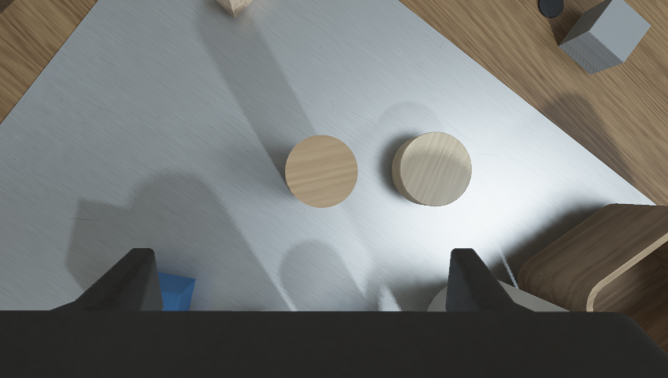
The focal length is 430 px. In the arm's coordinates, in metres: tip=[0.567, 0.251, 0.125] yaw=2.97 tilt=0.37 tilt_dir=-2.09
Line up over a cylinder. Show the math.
Cylinder: at (321, 171)
Going straight down, the gripper lands at: (291, 222)
Gap right in the picture ≈ 0.012 m
Gap up in the picture ≈ 0.031 m
Picture right, in the arm's axes = (cos(yaw), sin(yaw)) = (cos(2.97), sin(2.97)) = (-0.985, 0.171)
Picture up, in the arm's axes = (-sin(yaw), cos(yaw)) = (-0.171, -0.985)
Move = gap right · picture right + gap up · picture up = 0.012 · (-0.985, 0.171) + 0.031 · (-0.171, -0.985) = (-0.017, -0.028) m
Target = tip + move = (0.567, 0.251) + (-0.017, -0.028) = (0.550, 0.223) m
Distance to move = √((-0.017)² + (-0.028)²) = 0.033 m
Lined up already (within 0.02 m)? 0.033 ≥ 0.02, so no
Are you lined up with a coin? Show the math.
Coin: at (551, 8)
Going straight down, the gripper lands at: (291, 222)
Gap right in the picture ≈ 0.183 m
Gap up in the picture ≈ 0.150 m
Picture right, in the arm's axes = (cos(yaw), sin(yaw)) = (cos(2.97), sin(2.97)) = (-0.985, 0.171)
Picture up, in the arm's axes = (-sin(yaw), cos(yaw)) = (-0.171, -0.985)
Move = gap right · picture right + gap up · picture up = 0.183 · (-0.985, 0.171) + 0.150 · (-0.171, -0.985) = (-0.206, -0.116) m
Target = tip + move = (0.567, 0.251) + (-0.206, -0.116) = (0.361, 0.135) m
Distance to move = √((-0.206)² + (-0.116)²) = 0.236 m
Lined up (within 0.02 m)? 0.236 ≥ 0.02, so no
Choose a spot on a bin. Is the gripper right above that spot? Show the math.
Bin: at (602, 260)
Going straight down, the gripper lands at: (291, 222)
Gap right in the picture ≈ 0.181 m
Gap up in the picture ≈ -0.018 m
Picture right, in the arm's axes = (cos(yaw), sin(yaw)) = (cos(2.97), sin(2.97)) = (-0.985, 0.171)
Picture up, in the arm's axes = (-sin(yaw), cos(yaw)) = (-0.171, -0.985)
Move = gap right · picture right + gap up · picture up = 0.181 · (-0.985, 0.171) + (-0.018) · (-0.171, -0.985) = (-0.175, 0.049) m
Target = tip + move = (0.567, 0.251) + (-0.175, 0.049) = (0.392, 0.300) m
Distance to move = √((-0.175)² + 0.049²) = 0.182 m
Lined up (within 0.02 m)? 0.182 ≥ 0.02, so no
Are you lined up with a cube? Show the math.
Cube: at (604, 36)
Going straight down, the gripper lands at: (291, 222)
Gap right in the picture ≈ 0.201 m
Gap up in the picture ≈ 0.122 m
Picture right, in the arm's axes = (cos(yaw), sin(yaw)) = (cos(2.97), sin(2.97)) = (-0.985, 0.171)
Picture up, in the arm's axes = (-sin(yaw), cos(yaw)) = (-0.171, -0.985)
Move = gap right · picture right + gap up · picture up = 0.201 · (-0.985, 0.171) + 0.122 · (-0.171, -0.985) = (-0.219, -0.086) m
Target = tip + move = (0.567, 0.251) + (-0.219, -0.086) = (0.348, 0.165) m
Distance to move = √((-0.219)² + (-0.086)²) = 0.235 m
Lined up (within 0.02 m)? 0.235 ≥ 0.02, so no
